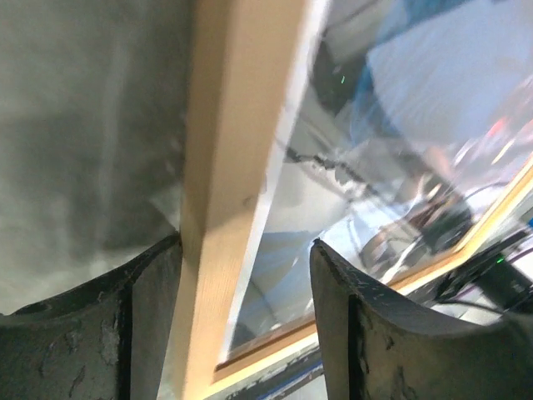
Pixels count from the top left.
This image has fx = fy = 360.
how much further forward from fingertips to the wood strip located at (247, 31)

0.5 in forward.

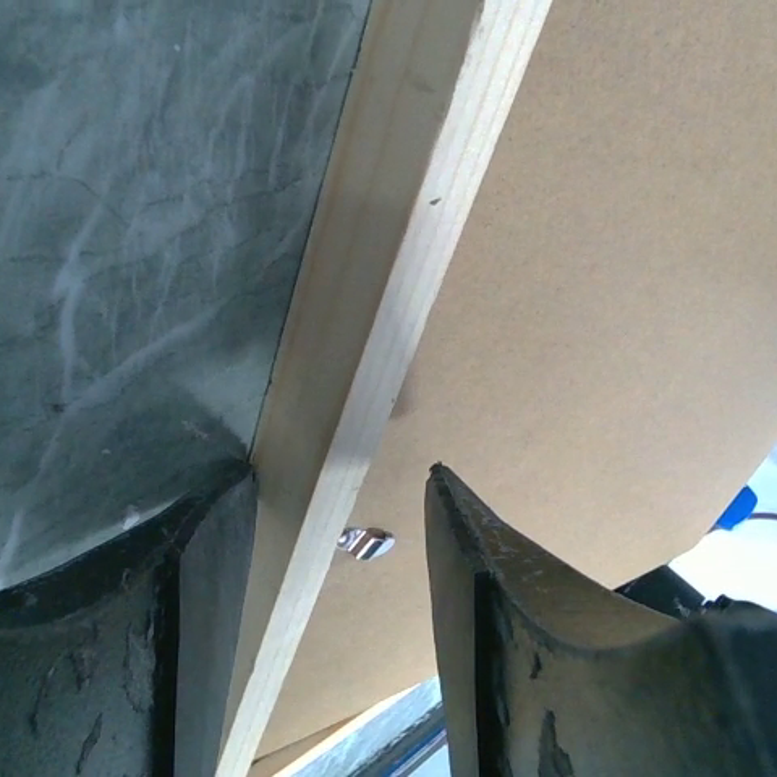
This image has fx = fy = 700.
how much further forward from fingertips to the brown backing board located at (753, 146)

3.3 in forward.

